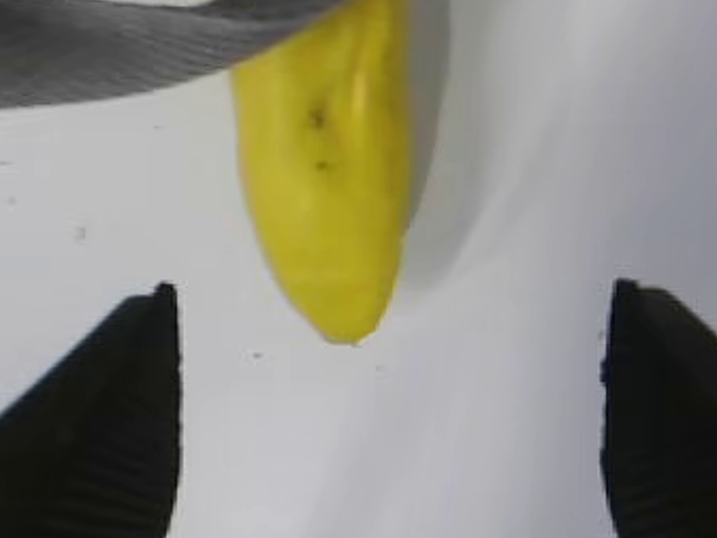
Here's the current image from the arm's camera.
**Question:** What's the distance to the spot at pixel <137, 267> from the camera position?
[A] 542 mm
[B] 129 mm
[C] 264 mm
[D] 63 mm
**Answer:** C

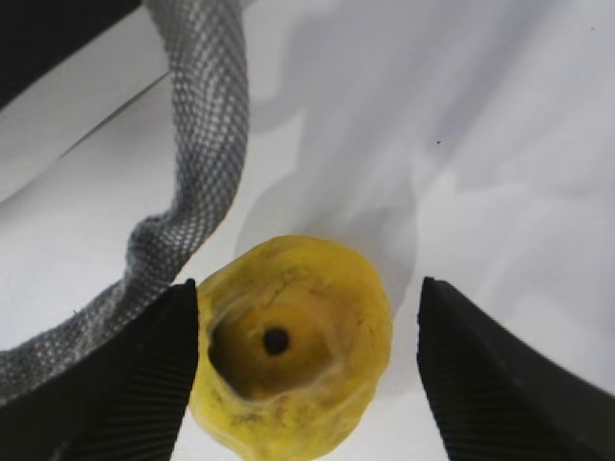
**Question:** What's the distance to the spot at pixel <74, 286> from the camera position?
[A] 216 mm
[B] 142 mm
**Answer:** A

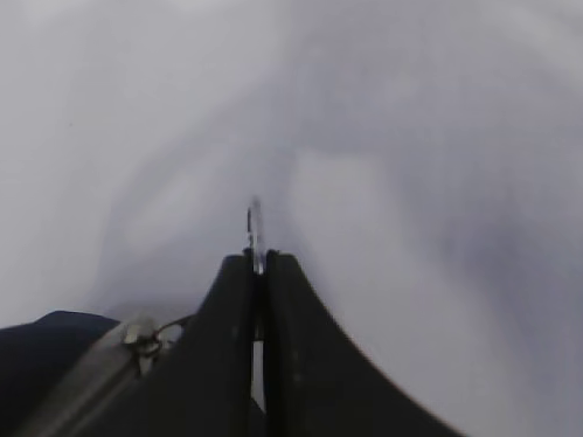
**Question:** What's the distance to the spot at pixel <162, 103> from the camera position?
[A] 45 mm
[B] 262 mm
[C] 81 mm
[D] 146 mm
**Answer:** B

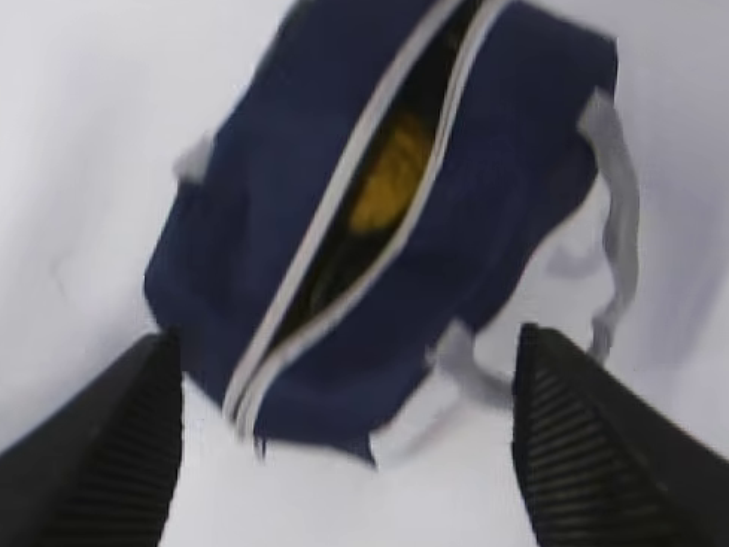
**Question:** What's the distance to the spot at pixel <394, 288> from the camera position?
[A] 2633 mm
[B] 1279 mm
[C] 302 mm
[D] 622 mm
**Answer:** C

